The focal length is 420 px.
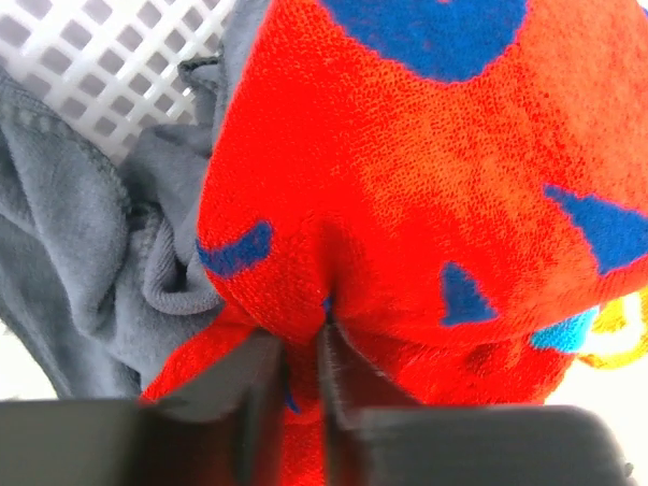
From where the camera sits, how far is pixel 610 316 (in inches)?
5.47

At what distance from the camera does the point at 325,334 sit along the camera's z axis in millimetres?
109

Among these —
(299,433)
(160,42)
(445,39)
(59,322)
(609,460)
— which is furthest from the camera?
(59,322)

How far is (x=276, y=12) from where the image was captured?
8.7cm

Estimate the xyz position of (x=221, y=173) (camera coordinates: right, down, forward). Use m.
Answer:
(-0.024, -0.016, 0.098)

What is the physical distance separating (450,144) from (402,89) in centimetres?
1.6

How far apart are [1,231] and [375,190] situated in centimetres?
13.5

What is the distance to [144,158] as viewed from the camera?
155 millimetres

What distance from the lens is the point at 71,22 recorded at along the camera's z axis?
128 millimetres

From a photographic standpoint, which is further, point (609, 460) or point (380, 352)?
point (380, 352)

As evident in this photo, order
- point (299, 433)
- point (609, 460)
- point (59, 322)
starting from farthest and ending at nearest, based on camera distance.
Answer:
point (59, 322) > point (299, 433) > point (609, 460)

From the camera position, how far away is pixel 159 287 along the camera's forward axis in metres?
0.15

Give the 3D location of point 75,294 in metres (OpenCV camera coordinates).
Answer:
(-0.094, 0.019, 0.157)

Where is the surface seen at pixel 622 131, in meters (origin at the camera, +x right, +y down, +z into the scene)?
(0.069, -0.026, 0.095)

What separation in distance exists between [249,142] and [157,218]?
0.250 ft

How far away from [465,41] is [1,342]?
21.4 centimetres

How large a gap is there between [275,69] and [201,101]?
0.09m

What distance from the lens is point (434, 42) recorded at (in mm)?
88

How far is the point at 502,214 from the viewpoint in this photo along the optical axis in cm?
9.6

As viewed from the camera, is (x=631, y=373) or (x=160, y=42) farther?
(x=631, y=373)

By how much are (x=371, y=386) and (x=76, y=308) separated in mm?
131

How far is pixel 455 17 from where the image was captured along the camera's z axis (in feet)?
0.28

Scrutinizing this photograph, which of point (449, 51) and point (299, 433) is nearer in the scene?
point (449, 51)
